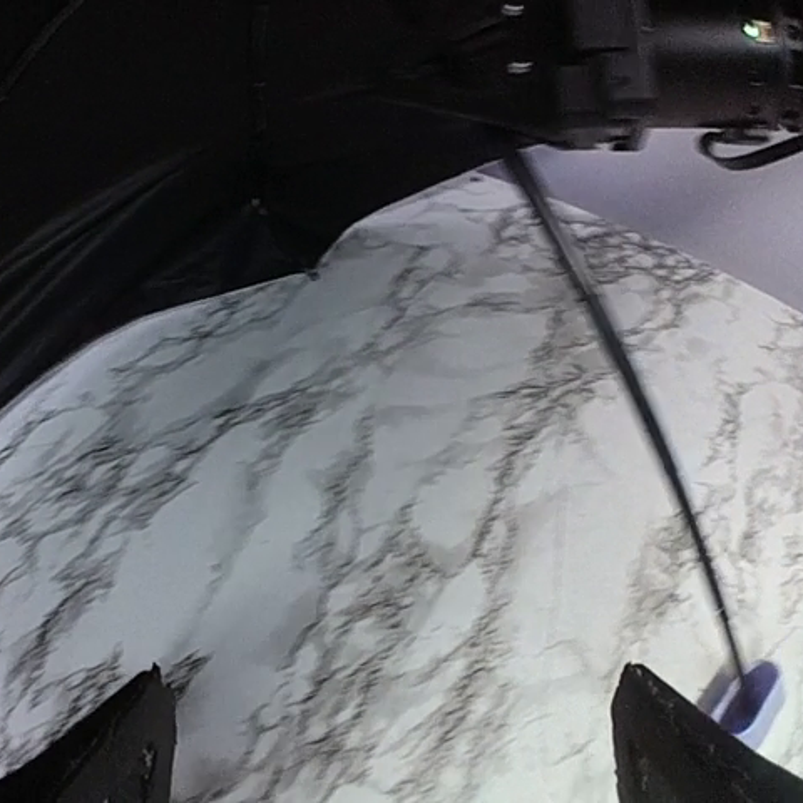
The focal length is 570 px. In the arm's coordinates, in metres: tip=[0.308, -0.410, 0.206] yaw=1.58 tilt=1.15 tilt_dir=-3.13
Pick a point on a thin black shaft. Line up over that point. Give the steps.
Thin black shaft: pixel (516, 159)
Going straight down, the gripper lands at: (401, 779)
Offset right in the image ≈ 0.048 m
Offset up in the image ≈ 0.170 m
Image right, in the arm's axes = (cos(yaw), sin(yaw)) = (cos(1.58), sin(1.58)) = (-0.009, 1.000)
Image up, in the arm's axes = (-sin(yaw), cos(yaw)) = (-1.000, -0.009)
Move = offset right × image right + offset up × image up = 0.048 × (-0.009, 1.000) + 0.170 × (-1.000, -0.009) = (-0.170, 0.046) m
Target = tip + move = (0.308, -0.410) + (-0.170, 0.046) = (0.138, -0.364) m
Distance to move = √((-0.170)² + 0.046²) = 0.176 m
Lined up before the move (within 0.02 m)? 0.176 ≥ 0.02, so no
